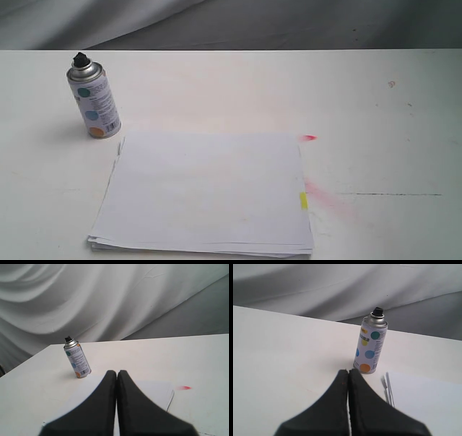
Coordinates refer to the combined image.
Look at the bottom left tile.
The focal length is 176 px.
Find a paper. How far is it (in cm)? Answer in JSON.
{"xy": [157, 392], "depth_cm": 45.8}
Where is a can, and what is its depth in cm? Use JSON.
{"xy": [77, 359], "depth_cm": 64.1}
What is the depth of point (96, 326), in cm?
119.3
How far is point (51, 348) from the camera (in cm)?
111.7
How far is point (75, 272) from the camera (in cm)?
107.4
